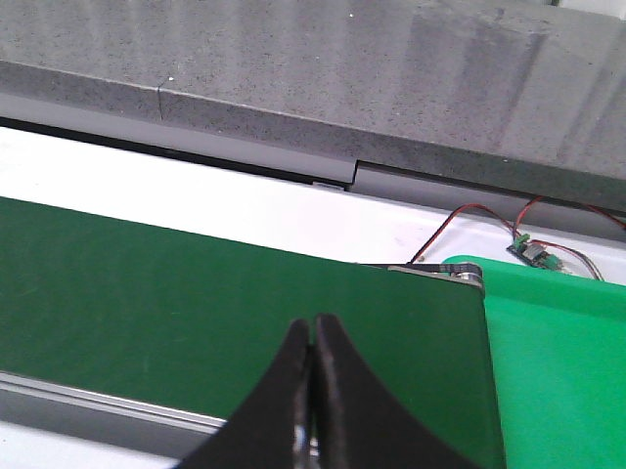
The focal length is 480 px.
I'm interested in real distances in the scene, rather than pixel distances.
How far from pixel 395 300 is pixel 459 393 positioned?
3.18 inches

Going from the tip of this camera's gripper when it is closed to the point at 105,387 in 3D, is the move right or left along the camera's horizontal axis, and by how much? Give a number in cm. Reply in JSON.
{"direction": "left", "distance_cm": 12.7}

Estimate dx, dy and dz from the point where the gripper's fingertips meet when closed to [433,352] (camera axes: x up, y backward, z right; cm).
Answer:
(-5.8, -22.2, 8.4)

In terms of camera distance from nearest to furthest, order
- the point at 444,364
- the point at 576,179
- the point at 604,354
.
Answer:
the point at 444,364 → the point at 604,354 → the point at 576,179

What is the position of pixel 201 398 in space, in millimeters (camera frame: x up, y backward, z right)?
(-107, -295, -66)

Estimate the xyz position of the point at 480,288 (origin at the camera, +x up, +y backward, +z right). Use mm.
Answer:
(-53, -390, 138)

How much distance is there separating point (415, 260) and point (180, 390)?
0.920 feet

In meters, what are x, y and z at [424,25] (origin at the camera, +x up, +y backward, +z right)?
(0.322, -0.791, 0.186)

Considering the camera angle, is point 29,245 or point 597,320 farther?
point 597,320

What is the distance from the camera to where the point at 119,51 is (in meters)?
0.586

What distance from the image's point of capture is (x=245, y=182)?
1.885 ft

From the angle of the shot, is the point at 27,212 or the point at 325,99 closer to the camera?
the point at 27,212

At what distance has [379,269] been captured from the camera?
39.3 centimetres

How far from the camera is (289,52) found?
646 millimetres

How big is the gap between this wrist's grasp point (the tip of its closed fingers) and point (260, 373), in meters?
0.209

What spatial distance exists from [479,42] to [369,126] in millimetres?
361

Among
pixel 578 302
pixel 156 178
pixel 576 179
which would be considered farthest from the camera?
pixel 156 178

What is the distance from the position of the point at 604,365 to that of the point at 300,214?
322 millimetres

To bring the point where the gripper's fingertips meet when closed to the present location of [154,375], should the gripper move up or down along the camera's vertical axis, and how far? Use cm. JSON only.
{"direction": "down", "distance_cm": 6.3}

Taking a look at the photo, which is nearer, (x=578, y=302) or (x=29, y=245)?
(x=29, y=245)

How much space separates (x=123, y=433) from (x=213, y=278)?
0.117m

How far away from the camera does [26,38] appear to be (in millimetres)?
582

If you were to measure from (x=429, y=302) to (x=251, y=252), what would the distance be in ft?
0.478

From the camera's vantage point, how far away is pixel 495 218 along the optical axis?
1.877 feet

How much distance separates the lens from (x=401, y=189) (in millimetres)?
573

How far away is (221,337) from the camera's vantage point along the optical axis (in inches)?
12.93

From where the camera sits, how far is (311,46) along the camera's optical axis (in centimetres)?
67.0
